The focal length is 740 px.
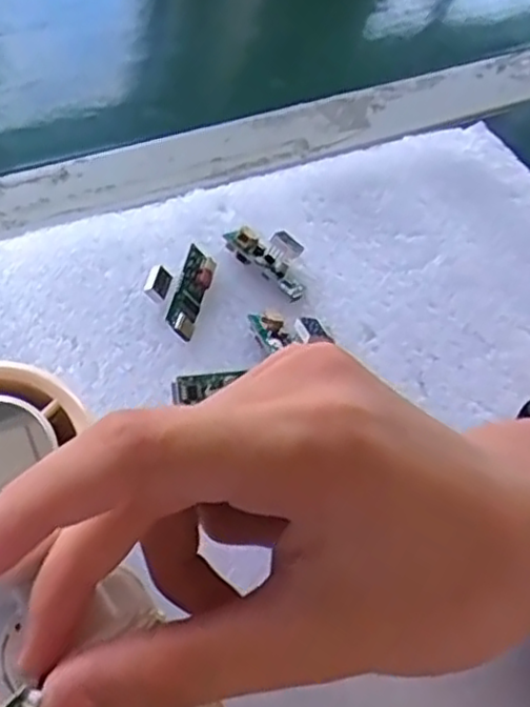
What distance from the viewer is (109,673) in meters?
0.172

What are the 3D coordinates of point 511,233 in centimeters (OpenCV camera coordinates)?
(11.3, -5.6, 35.1)

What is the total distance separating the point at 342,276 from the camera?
313mm

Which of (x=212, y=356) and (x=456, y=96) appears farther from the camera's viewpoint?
(x=456, y=96)

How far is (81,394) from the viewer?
25.9cm

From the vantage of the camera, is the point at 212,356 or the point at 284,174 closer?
the point at 212,356

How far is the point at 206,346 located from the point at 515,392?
121 mm

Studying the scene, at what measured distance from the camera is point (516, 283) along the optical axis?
1.100 feet

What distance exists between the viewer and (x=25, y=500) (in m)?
0.151

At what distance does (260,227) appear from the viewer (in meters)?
0.313

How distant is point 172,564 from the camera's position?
7.75 inches

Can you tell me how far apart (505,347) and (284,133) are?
0.165 m

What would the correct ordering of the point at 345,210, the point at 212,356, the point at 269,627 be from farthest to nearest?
the point at 345,210, the point at 212,356, the point at 269,627

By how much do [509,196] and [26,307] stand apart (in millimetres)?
232

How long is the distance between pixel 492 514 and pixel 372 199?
188 mm

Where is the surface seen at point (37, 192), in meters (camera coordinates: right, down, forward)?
(-0.108, -0.076, 0.339)

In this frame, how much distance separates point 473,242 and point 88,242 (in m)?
0.171

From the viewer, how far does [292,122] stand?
1.308ft

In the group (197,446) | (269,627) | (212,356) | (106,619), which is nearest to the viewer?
(197,446)

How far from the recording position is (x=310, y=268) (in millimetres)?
310

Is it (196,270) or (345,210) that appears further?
(345,210)

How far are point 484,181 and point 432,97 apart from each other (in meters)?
0.099

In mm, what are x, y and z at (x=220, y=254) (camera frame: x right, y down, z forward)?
(-18, -41, 302)
